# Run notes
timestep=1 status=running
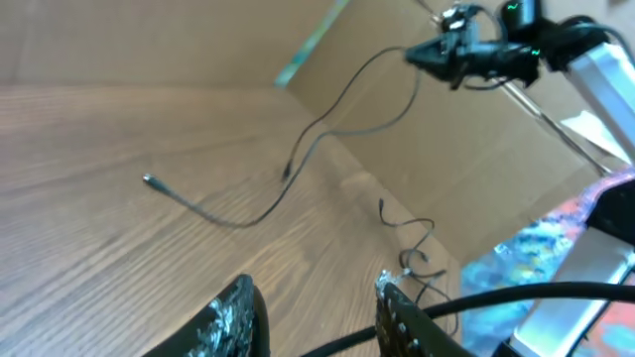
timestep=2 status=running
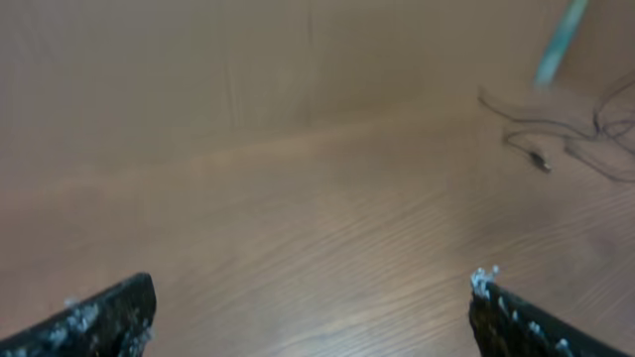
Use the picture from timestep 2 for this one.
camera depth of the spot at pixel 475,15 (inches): 26.4
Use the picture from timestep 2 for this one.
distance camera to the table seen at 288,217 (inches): 17.2
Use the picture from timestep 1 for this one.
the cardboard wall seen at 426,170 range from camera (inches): 37.7
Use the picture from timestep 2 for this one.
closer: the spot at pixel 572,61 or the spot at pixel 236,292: spot at pixel 236,292
